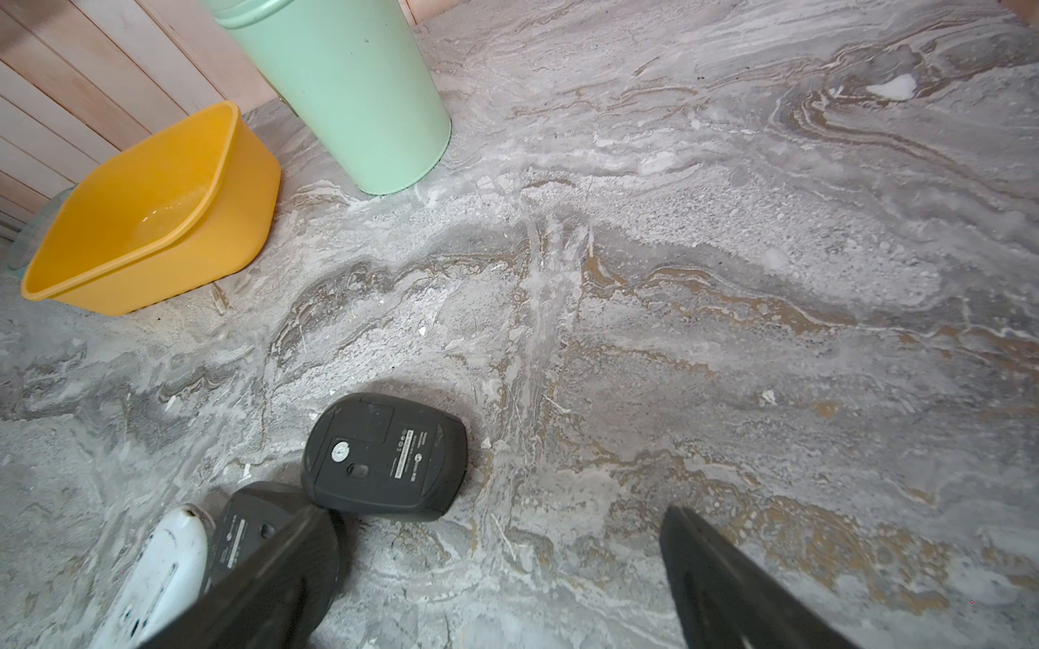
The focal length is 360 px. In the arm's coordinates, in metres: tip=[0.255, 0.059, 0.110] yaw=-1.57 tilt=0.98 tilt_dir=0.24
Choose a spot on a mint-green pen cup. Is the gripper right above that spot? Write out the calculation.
Mint-green pen cup: at (333, 52)
Spot straight below the gripper: (570, 524)
Gap right in the picture ≈ -0.111 m
Gap up in the picture ≈ 0.251 m
Picture right, in the arm's axes = (cos(yaw), sin(yaw)) = (cos(-1.57), sin(-1.57)) = (0.001, -1.000)
Picture up, in the arm's axes = (-sin(yaw), cos(yaw)) = (1.000, 0.001)
Move = gap right · picture right + gap up · picture up = -0.111 · (0.001, -1.000) + 0.251 · (1.000, 0.001) = (0.251, 0.111) m
New position = tip + move = (0.255, 0.059) + (0.251, 0.111) = (0.506, 0.170) m
Length of the move = √(0.251² + 0.111²) = 0.274 m
Lined up (within 0.02 m)? 0.274 ≥ 0.02, so no
